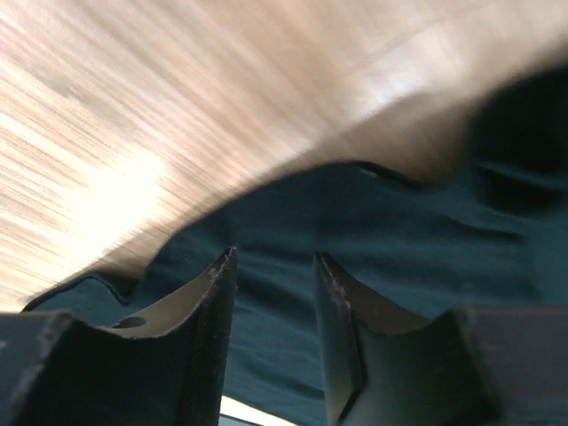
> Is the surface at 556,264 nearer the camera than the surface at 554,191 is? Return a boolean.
False
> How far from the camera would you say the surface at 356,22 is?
9.6 cm
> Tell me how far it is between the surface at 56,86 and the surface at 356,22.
9.6 cm
